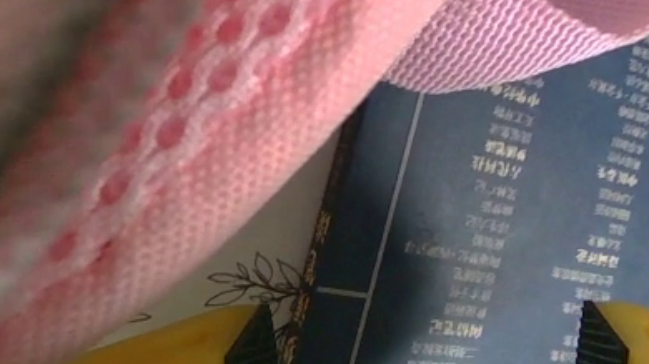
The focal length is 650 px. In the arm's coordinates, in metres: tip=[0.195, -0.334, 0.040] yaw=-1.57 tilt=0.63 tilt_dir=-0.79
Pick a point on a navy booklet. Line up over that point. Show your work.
Navy booklet: at (629, 196)
Spot straight below the gripper: (375, 293)
Gap right in the image: about 0.056 m
Gap up in the image: about 0.012 m
Image right, in the arm's axes = (cos(yaw), sin(yaw)) = (cos(-1.57), sin(-1.57)) = (0.001, -1.000)
Image up, in the arm's axes = (-sin(yaw), cos(yaw)) = (1.000, 0.001)
Move = gap right * image right + gap up * image up = 0.056 * (0.001, -1.000) + 0.012 * (1.000, 0.001) = (0.012, -0.056) m
New position = tip + move = (0.195, -0.334) + (0.012, -0.056) = (0.207, -0.390) m
Distance to move = sqrt(0.012^2 + (-0.056)^2) = 0.057 m
Lined up before moving (within 0.02 m)? 0.057 >= 0.02, so no
